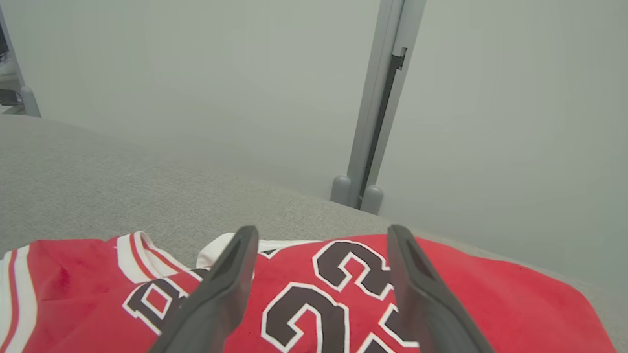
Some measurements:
**Give the depth of the point at x=601, y=276 relative to the camera. Give it in millimetres.**
559

**how far is it the point at x=180, y=52 to the point at x=376, y=208
Give it in millimetres.**
529

**Give me the range from the camera to the point at x=302, y=320. Give it in millimetres.**
151

**Report the point-to-point distance between the point at x=346, y=194 and the point at x=334, y=94. Give it in millimetres.**
207

